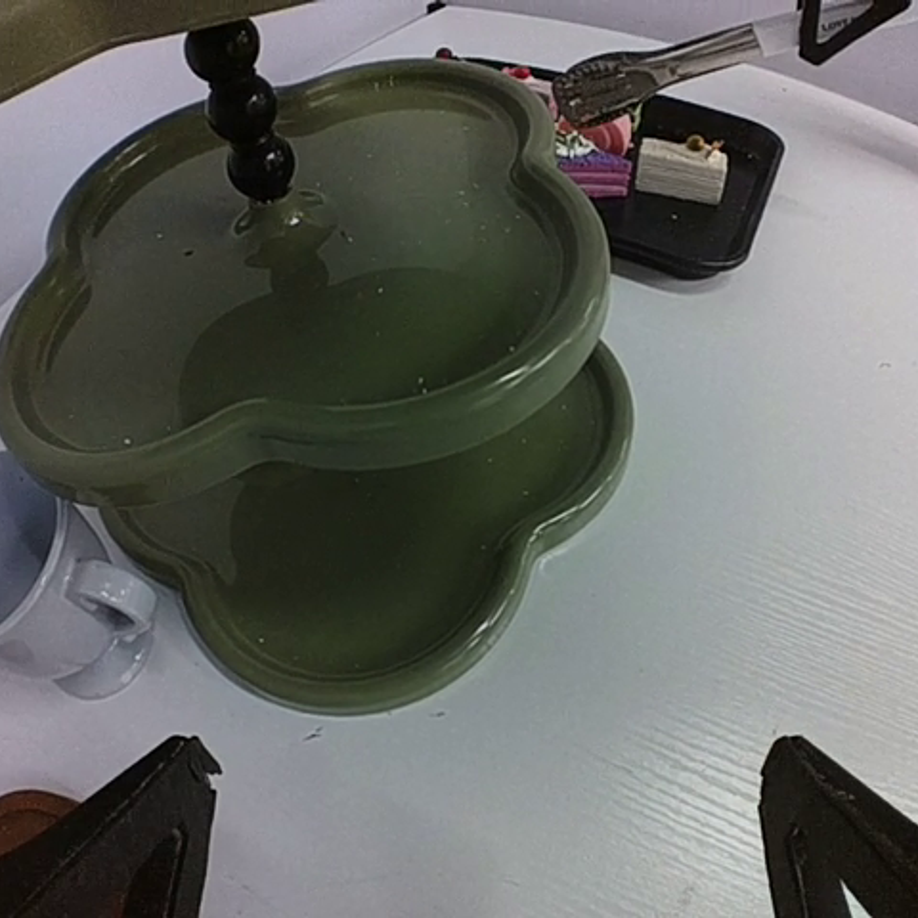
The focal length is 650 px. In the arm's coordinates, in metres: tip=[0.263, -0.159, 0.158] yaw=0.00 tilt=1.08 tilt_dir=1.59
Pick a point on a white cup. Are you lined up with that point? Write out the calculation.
White cup: at (14, 584)
Spot straight below the gripper: (507, 832)
Offset right in the picture ≈ -0.222 m
Offset up in the picture ≈ 0.078 m
Picture right, in the arm's axes = (cos(yaw), sin(yaw)) = (cos(0.00), sin(0.00)) = (1.000, 0.000)
Picture up, in the arm's axes = (-sin(yaw), cos(yaw)) = (0.000, 1.000)
Move = offset right * picture right + offset up * picture up = -0.222 * (1.000, 0.000) + 0.078 * (0.000, 1.000) = (-0.222, 0.078) m
Target = tip + move = (0.263, -0.159) + (-0.222, 0.078) = (0.041, -0.081) m
Length of the move = sqrt((-0.222)^2 + 0.078^2) = 0.235 m
Lined up (within 0.02 m)? 0.235 >= 0.02, so no
